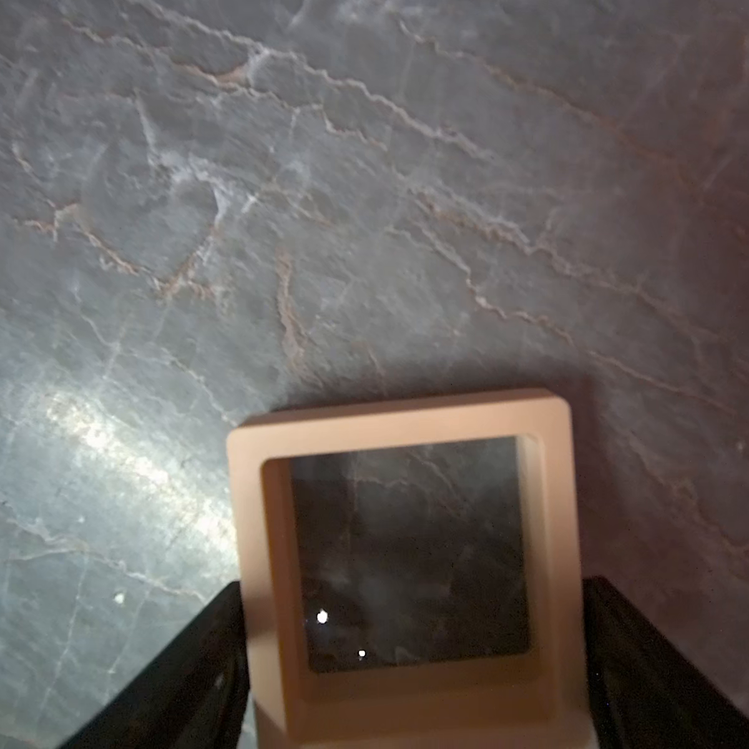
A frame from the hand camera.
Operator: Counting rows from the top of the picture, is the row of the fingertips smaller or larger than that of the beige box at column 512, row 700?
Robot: Smaller
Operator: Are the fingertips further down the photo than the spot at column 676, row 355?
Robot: Yes
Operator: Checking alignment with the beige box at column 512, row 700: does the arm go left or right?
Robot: Right
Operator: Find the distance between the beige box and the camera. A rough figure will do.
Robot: Approx. 4 inches
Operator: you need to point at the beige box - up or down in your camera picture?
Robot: Down
